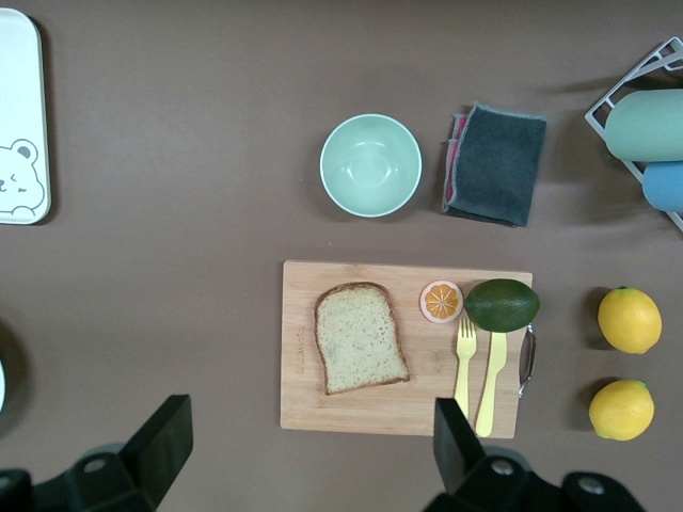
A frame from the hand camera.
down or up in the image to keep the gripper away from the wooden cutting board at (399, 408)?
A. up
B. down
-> A. up
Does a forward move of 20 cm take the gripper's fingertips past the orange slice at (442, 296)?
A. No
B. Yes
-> A. No
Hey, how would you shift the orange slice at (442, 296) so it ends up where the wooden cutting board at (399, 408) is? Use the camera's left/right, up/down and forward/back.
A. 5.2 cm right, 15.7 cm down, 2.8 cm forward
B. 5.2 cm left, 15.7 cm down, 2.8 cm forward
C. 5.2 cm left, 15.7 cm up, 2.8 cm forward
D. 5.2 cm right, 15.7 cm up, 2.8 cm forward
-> B. 5.2 cm left, 15.7 cm down, 2.8 cm forward
